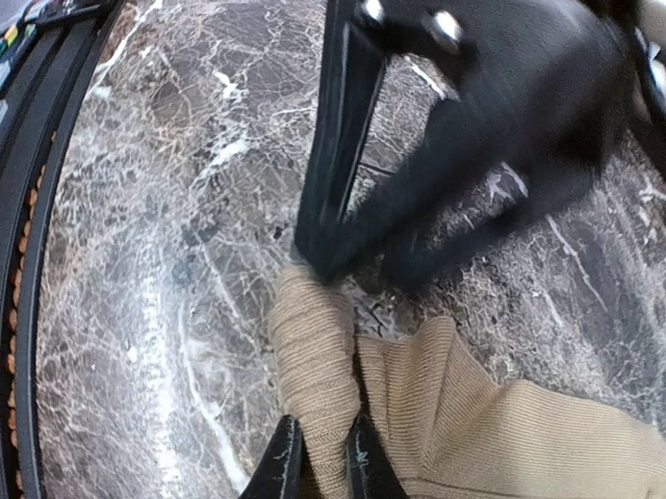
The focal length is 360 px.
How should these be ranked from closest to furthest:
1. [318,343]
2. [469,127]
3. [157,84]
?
[469,127]
[318,343]
[157,84]

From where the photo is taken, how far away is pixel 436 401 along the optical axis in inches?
4.14

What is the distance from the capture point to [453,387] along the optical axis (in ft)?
0.36

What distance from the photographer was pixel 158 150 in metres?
0.14

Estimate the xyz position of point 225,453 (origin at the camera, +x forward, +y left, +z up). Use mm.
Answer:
(94, 30, -62)

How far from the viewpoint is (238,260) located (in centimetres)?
12.4

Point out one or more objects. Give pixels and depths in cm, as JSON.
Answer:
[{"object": "dark marble table", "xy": [156, 260], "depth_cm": 12.0}, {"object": "tan-brown sock", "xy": [489, 416], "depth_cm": 10.4}]

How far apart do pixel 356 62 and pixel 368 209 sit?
35 mm

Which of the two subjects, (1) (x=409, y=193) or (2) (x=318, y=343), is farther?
(2) (x=318, y=343)

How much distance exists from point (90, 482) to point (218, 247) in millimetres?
96

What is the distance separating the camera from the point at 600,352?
0.12 meters

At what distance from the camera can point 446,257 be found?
10.5 cm

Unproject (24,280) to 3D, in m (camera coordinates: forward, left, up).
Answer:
(0.107, 0.119, -0.012)

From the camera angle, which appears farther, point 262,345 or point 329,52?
point 262,345

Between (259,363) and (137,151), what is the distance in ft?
0.35

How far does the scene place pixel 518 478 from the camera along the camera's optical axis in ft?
0.31

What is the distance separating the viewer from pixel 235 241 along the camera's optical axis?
127 millimetres

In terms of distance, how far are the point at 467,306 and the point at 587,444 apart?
8.0cm
